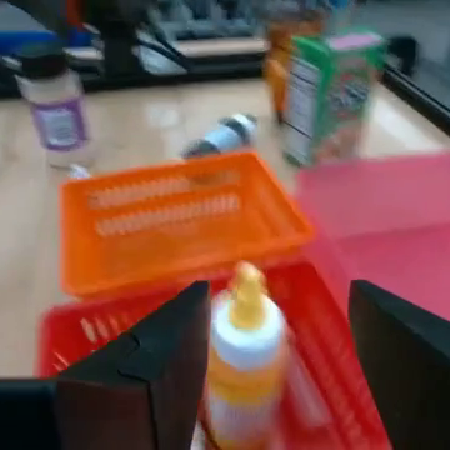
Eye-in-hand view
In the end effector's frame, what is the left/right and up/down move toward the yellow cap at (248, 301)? Shift 0.3 in left and 0.9 in down.
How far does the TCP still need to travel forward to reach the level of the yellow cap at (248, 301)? The yellow cap at (248, 301) is 1.4 in ahead.
